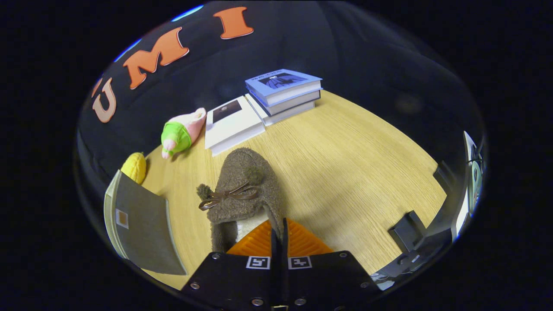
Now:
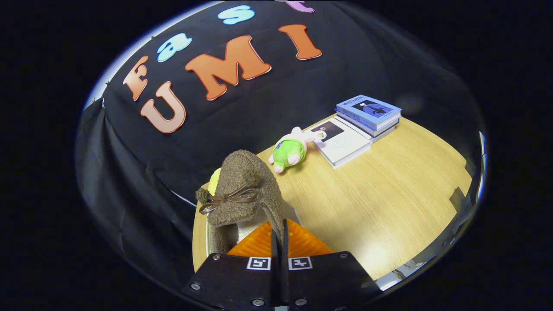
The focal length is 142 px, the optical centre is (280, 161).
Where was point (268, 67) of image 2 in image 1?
[186, 51]
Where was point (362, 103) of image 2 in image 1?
[274, 76]
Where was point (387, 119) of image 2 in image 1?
[290, 91]
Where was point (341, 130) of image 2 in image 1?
[239, 109]
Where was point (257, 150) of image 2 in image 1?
hidden
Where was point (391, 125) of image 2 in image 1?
[305, 101]
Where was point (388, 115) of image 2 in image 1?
[293, 85]
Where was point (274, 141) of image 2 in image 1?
hidden
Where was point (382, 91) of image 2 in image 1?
[327, 70]
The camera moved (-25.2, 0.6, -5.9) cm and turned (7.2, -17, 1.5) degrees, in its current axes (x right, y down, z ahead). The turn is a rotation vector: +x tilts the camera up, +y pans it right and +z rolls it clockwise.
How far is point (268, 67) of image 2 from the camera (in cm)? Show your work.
In image 1: (186, 51)
Lens distortion: too large to triangulate
Estimated depth ≈ 53.8 cm
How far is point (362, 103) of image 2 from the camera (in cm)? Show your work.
In image 1: (274, 76)
Lens distortion: too large to triangulate
Estimated depth ≈ 47.9 cm
